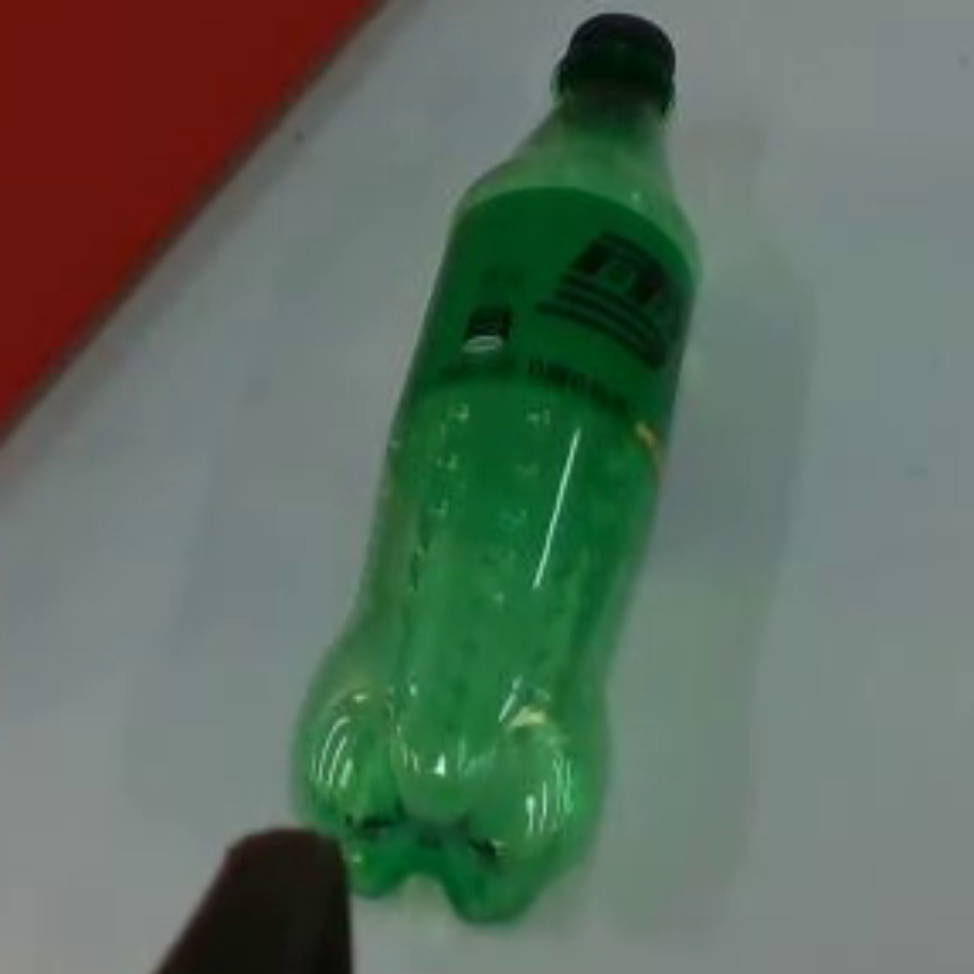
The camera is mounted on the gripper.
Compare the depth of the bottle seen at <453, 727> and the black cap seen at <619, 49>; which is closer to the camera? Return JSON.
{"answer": "bottle"}
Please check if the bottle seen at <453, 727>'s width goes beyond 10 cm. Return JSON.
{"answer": false}
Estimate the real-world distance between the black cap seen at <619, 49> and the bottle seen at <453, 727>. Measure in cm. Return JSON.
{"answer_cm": 20.6}
